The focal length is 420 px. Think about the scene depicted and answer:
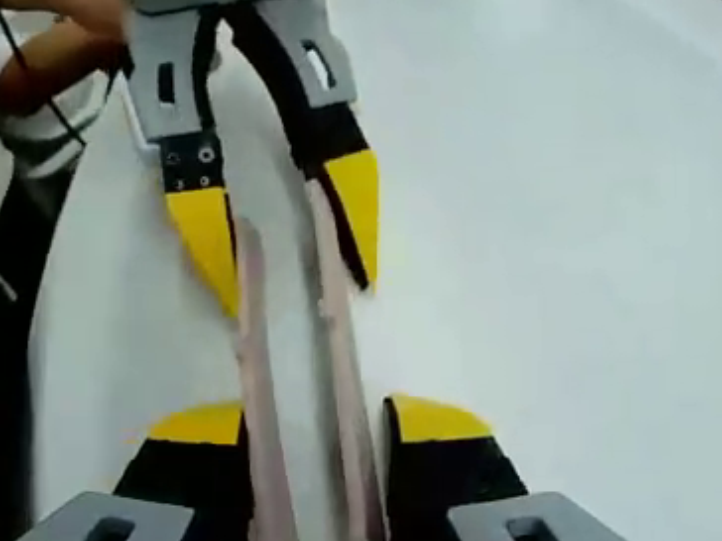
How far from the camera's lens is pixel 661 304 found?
5.72 inches

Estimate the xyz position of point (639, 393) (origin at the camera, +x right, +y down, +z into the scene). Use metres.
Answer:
(0.102, 0.049, 0.125)

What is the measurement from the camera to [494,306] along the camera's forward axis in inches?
5.94

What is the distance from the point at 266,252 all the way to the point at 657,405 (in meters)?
0.166

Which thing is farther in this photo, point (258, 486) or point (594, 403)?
point (594, 403)

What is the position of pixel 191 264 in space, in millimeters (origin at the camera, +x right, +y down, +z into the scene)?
(-70, -1, 166)

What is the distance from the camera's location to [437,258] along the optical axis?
6.50 inches

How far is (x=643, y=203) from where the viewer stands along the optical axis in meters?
0.179

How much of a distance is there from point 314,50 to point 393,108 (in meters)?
0.086

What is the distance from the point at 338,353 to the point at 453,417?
42 millimetres

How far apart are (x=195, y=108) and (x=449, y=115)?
0.145 meters

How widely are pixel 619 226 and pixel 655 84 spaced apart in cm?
19.3

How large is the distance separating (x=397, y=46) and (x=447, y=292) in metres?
0.217

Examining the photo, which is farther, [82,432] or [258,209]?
[258,209]

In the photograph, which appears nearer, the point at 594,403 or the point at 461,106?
the point at 594,403

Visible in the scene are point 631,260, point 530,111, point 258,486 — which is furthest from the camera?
point 530,111

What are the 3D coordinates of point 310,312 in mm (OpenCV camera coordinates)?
(-18, 15, 152)

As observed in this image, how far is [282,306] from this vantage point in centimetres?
15.4

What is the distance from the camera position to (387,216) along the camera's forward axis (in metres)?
0.179

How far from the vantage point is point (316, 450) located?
12.2 cm

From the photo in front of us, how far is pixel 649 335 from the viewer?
0.138m

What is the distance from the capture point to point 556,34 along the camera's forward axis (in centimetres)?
30.4

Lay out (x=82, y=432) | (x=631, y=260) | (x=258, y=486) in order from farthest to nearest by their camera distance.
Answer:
(x=631, y=260) > (x=82, y=432) > (x=258, y=486)
